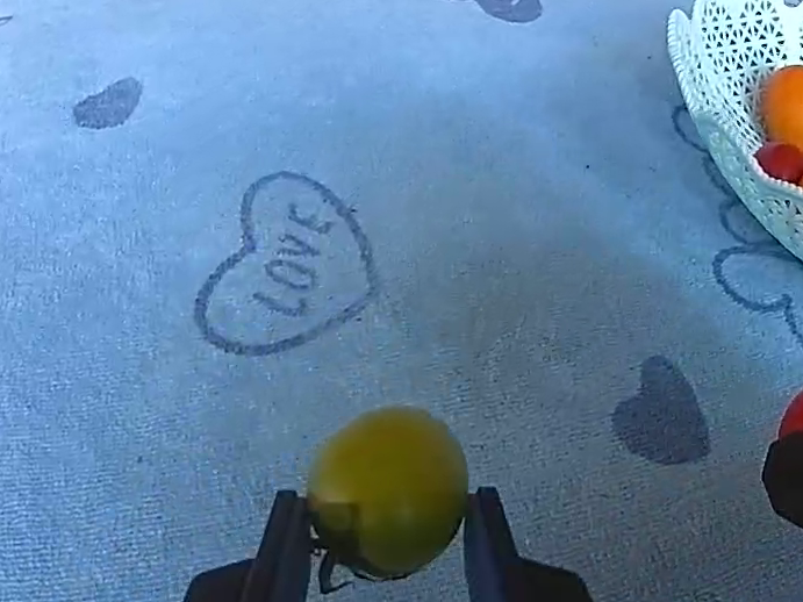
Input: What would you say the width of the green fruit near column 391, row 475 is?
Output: 1.1 inches
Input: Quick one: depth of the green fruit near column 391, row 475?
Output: 4.5 inches
